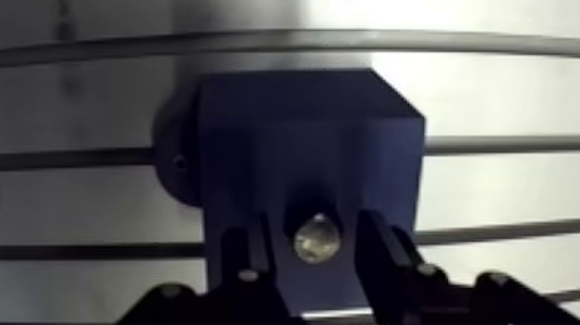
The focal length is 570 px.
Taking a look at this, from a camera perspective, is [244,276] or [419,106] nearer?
[244,276]

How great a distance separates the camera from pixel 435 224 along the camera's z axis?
0.928 feet

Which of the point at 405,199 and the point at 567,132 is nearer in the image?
the point at 405,199

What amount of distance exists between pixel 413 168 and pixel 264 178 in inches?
1.97

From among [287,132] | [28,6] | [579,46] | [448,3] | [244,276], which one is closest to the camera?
[244,276]

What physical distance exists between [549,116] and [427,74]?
0.073 m

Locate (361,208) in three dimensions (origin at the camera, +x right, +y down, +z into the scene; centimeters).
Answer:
(2.4, 1.5, 19.1)

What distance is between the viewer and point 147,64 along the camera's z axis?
235 millimetres

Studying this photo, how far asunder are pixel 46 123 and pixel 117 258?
77 millimetres

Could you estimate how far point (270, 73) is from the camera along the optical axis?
23.7 centimetres

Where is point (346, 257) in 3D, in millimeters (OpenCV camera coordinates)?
(20, 33, 197)

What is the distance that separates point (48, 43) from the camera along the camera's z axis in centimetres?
22.4

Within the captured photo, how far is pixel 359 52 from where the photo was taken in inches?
9.62

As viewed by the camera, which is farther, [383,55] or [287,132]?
[383,55]

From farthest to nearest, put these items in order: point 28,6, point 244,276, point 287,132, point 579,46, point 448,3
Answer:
1. point 579,46
2. point 448,3
3. point 28,6
4. point 287,132
5. point 244,276

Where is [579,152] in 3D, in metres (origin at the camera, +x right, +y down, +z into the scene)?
(0.157, -0.006, 0.279)

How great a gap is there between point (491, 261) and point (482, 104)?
3.60 inches

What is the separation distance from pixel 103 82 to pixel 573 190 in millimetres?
248

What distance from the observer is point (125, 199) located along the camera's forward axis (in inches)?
10.13

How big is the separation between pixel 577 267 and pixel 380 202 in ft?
0.632

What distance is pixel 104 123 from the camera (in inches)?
9.52

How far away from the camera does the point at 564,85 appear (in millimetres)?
262

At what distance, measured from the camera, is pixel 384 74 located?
249mm
